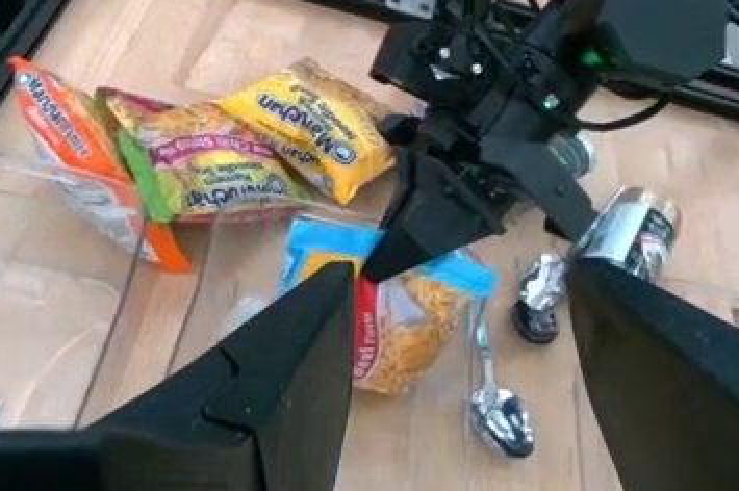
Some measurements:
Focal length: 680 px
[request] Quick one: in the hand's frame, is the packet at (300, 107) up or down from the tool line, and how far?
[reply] down: 81 millimeters
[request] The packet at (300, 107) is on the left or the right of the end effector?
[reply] left
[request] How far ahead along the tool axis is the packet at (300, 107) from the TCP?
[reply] approx. 404 millimeters
